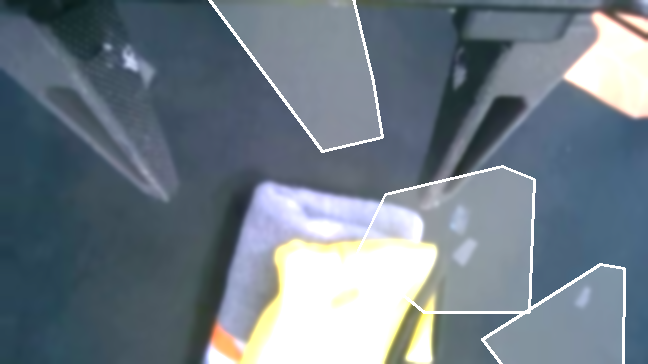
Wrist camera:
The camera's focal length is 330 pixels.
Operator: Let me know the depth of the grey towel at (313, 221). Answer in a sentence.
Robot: The camera is 252 mm from the grey towel at (313, 221).
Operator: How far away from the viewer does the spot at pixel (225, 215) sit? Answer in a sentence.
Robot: The depth is 275 mm.
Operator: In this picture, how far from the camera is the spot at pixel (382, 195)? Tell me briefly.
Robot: Approximately 313 mm.
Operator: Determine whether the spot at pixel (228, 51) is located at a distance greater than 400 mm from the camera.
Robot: no
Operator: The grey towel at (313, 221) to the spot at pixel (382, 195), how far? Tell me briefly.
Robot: Looks like 89 mm.
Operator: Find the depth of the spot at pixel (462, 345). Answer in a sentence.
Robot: That's 369 mm.
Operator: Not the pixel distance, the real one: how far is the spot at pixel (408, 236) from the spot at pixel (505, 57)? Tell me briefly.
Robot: About 240 mm, straight-line.
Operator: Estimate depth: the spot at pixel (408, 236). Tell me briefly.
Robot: Looks like 294 mm.
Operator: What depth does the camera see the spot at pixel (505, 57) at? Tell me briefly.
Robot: 70 mm.
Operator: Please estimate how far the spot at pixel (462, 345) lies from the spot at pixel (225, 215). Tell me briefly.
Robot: Approximately 301 mm.
